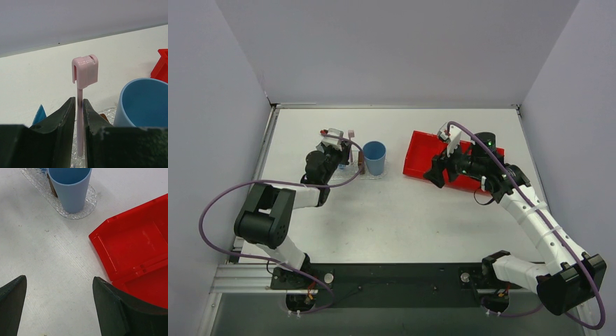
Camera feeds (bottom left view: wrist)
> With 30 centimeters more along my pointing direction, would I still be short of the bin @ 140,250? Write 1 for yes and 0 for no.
0
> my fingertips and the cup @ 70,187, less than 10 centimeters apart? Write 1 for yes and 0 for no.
0
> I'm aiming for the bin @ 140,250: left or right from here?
I'd say right.
